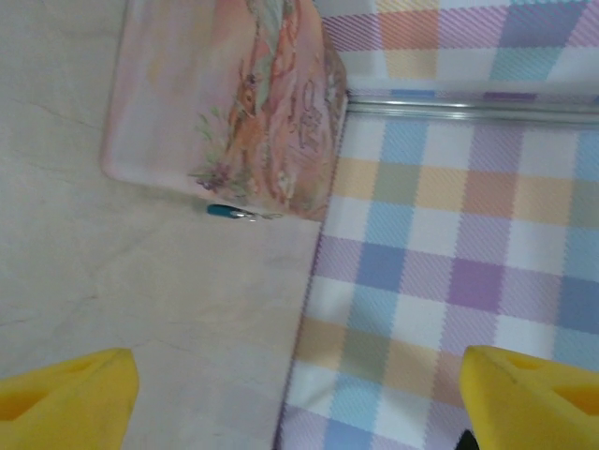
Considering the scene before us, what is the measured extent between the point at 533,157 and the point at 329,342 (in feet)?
1.731

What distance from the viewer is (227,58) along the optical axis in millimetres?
208

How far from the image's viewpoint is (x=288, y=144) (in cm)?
30.9

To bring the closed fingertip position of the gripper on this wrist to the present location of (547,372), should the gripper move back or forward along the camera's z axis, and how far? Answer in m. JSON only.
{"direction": "back", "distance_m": 0.020}

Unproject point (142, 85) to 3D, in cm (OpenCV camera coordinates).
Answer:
(-9.5, -8.8, 22.8)

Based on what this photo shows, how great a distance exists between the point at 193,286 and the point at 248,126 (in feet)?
0.606

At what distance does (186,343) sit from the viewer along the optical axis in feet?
1.192

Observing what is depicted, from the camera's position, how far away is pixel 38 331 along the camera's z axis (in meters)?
0.218

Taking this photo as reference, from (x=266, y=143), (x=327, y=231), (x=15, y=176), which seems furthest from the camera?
(x=327, y=231)

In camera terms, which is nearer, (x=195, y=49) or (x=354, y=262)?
(x=195, y=49)

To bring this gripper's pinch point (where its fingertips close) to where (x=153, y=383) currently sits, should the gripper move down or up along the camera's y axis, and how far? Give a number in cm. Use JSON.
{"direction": "down", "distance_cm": 10.5}

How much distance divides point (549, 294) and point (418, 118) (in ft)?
1.355

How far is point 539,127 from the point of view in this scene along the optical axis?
0.693 m

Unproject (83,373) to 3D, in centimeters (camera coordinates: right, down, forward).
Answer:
(-4.3, 3.0, 7.4)

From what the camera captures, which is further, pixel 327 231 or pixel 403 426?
pixel 327 231

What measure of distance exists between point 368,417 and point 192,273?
518 mm

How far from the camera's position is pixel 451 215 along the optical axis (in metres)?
0.716

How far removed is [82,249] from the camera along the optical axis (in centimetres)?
23.8

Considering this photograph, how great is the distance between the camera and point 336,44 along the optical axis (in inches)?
25.16

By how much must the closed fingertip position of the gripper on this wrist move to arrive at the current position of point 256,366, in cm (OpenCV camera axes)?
(-5.5, 16.9, 44.4)

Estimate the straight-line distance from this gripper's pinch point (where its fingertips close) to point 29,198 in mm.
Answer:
190

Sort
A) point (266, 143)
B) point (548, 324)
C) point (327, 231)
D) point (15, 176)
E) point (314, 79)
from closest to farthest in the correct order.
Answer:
point (15, 176)
point (266, 143)
point (314, 79)
point (548, 324)
point (327, 231)

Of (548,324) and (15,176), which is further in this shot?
(548,324)

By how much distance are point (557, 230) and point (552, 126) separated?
198 millimetres

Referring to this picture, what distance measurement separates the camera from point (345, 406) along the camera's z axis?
70.4cm

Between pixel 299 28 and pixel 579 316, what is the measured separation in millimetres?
658

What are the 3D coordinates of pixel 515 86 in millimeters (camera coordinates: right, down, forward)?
(395, -249, 650)
